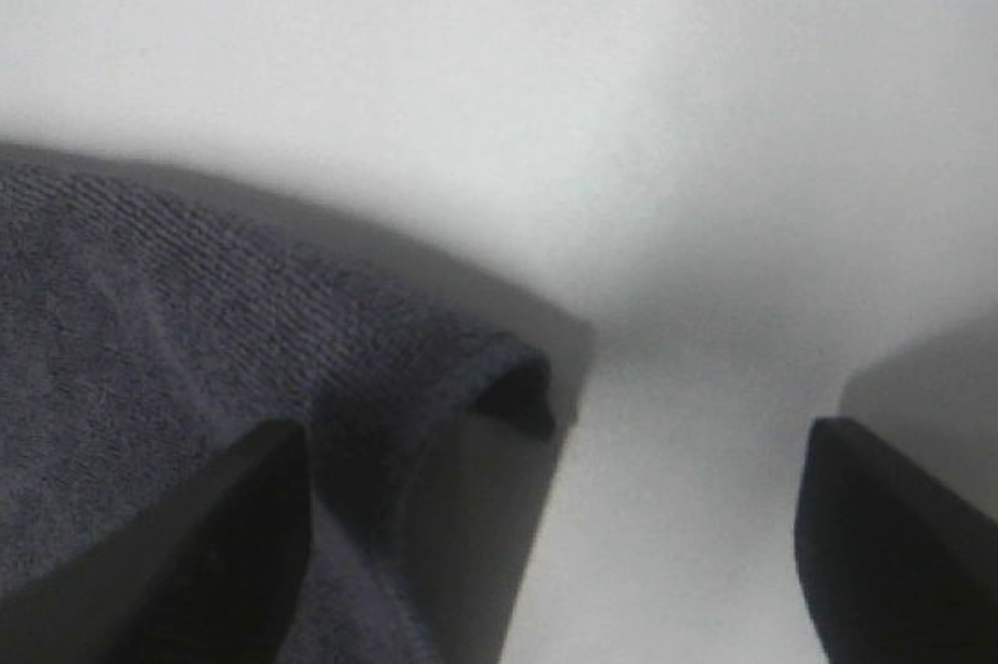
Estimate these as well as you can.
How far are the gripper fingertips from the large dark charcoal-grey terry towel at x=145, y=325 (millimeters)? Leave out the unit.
72

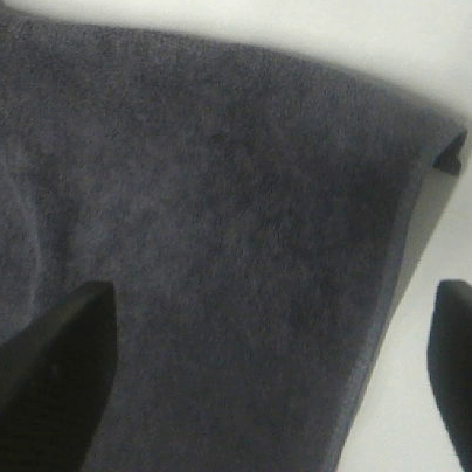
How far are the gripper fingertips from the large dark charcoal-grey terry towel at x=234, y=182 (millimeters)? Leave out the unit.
119

